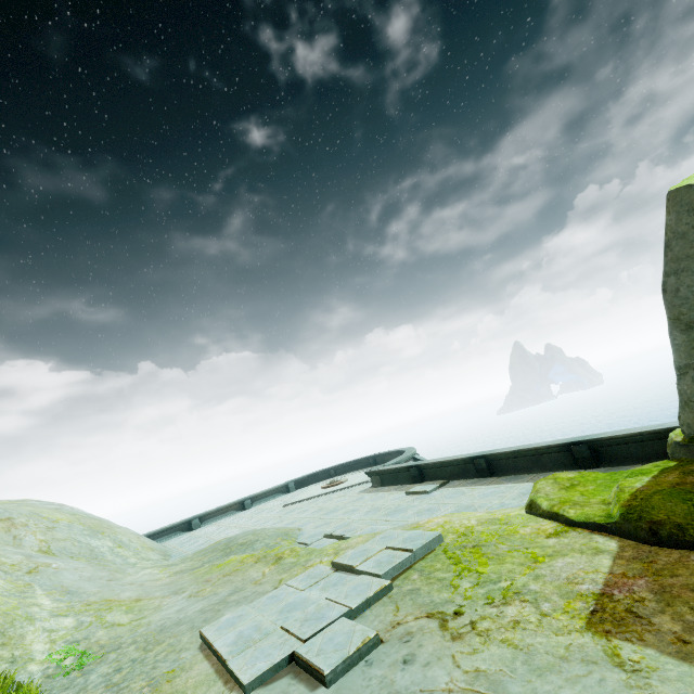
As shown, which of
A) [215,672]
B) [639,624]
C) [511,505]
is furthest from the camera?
[511,505]

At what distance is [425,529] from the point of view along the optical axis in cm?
775

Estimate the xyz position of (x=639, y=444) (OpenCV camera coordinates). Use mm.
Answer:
(8093, 2688, 9609)

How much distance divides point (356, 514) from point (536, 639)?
11.1 meters

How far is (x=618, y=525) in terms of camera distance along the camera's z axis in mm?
4965

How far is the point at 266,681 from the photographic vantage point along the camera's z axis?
415cm

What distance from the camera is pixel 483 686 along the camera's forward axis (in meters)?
3.16

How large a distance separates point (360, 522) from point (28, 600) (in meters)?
9.05

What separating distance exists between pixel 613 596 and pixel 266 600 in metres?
5.39

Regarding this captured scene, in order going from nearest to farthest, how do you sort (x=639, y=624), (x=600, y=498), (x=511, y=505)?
(x=639, y=624), (x=600, y=498), (x=511, y=505)

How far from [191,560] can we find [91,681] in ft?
25.8

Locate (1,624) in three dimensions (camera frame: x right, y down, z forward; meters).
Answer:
(-6.78, 5.44, 6.81)

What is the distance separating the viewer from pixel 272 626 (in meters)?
5.19

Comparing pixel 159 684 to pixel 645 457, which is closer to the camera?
pixel 159 684

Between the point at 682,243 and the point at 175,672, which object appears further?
the point at 682,243

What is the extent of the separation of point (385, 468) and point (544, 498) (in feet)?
38.5

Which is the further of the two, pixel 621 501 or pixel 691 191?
pixel 691 191

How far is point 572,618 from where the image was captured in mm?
3650

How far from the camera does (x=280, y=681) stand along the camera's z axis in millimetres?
4133

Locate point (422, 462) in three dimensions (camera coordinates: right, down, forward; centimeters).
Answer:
(349, 535, 1608)

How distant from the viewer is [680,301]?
281 inches

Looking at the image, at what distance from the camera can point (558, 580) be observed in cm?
437

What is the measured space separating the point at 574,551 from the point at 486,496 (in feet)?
21.1
